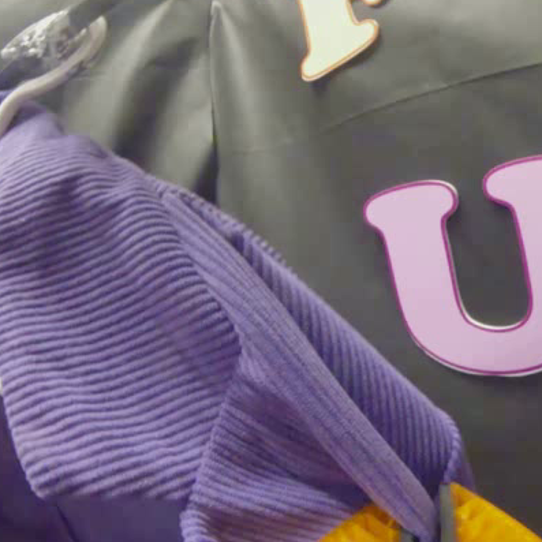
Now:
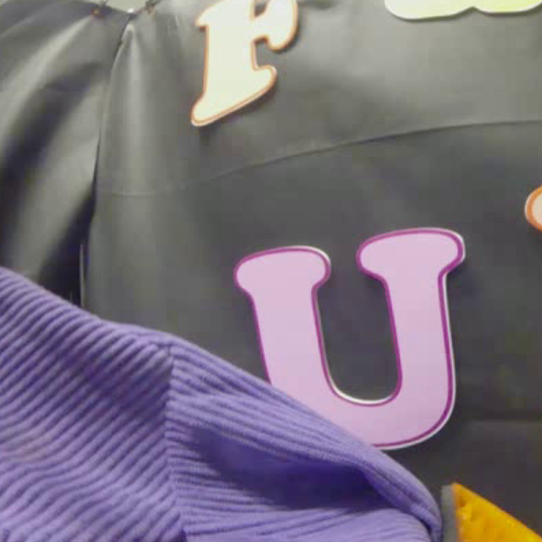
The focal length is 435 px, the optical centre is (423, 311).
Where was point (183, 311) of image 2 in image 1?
[315, 255]
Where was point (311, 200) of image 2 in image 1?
[433, 137]
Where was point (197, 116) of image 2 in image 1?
[307, 72]
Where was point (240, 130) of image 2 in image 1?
[352, 80]
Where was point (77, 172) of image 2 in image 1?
[195, 136]
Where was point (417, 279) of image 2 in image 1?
out of view
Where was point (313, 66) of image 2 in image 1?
[412, 15]
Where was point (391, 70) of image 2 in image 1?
[491, 12]
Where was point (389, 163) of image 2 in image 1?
[505, 96]
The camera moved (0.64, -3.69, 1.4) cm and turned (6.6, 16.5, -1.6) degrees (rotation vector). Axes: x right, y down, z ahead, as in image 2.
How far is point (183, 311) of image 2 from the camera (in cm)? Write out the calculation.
In image 1: (315, 255)
Lens distortion: too large to triangulate
Depth by eye: about 54.8 cm
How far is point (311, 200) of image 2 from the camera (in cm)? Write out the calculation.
In image 1: (433, 137)
Lens distortion: too large to triangulate
Depth by eye: about 50.7 cm
